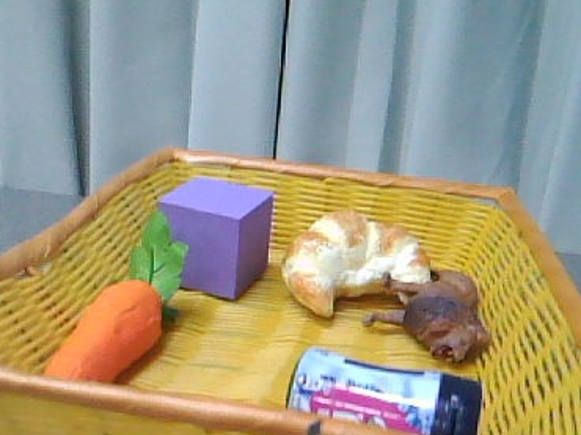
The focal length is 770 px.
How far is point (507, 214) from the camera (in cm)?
55.7
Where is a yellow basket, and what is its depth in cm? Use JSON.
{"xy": [181, 429], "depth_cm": 27.1}
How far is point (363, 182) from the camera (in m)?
0.607
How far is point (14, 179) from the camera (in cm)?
79.9
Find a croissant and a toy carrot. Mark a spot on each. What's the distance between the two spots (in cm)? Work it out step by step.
Croissant: pixel (344, 256), depth ≈ 50.6 cm
Toy carrot: pixel (118, 328), depth ≈ 39.4 cm
Offset in the image plane ≈ 13.1 cm
Depth offset = 50.6 − 39.4 = 11.2 cm
Distance = √(offset in the image plane² + depth offset²) = √(13.1² + 11.2²) = 17.2 cm
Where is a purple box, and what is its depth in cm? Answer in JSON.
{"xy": [219, 217], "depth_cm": 49.0}
